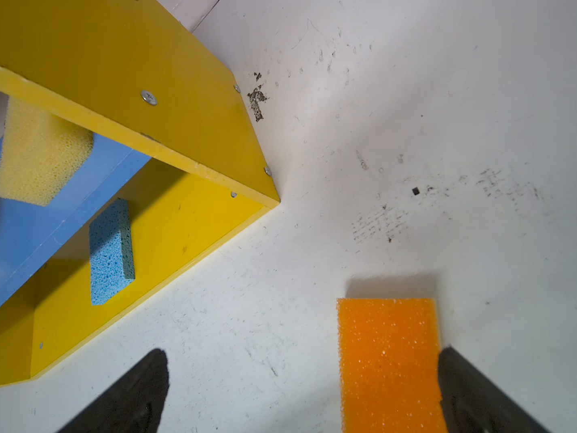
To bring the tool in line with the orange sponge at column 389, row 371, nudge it right.
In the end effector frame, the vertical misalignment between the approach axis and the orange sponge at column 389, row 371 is 3 inches down.
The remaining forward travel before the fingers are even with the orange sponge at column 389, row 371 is 2 inches.
